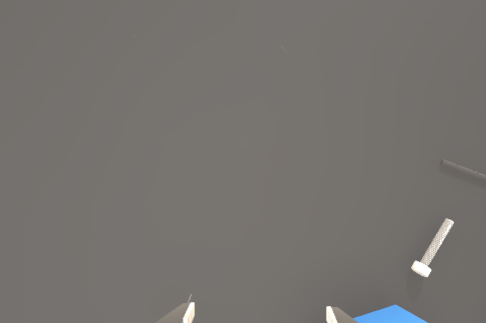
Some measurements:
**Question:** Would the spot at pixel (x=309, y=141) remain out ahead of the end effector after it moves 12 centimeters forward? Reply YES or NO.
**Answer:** NO

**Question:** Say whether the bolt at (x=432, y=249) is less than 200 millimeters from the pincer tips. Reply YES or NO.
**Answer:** YES

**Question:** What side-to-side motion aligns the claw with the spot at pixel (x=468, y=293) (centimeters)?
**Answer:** right: 12.5 centimeters

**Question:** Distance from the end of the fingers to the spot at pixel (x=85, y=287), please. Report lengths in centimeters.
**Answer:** 9.5 centimeters

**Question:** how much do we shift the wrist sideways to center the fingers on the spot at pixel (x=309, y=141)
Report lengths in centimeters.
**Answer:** right: 2.9 centimeters

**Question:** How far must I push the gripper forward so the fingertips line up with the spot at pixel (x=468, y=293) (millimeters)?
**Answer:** 47 millimeters

